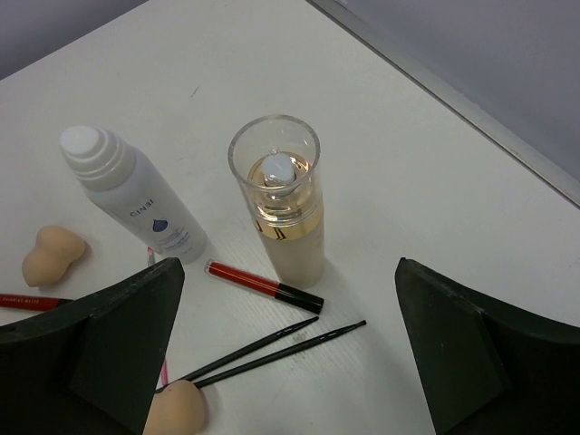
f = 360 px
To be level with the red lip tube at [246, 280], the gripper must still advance 72 millimeters.
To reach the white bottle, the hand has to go left.
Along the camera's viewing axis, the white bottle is 200 millimeters out.
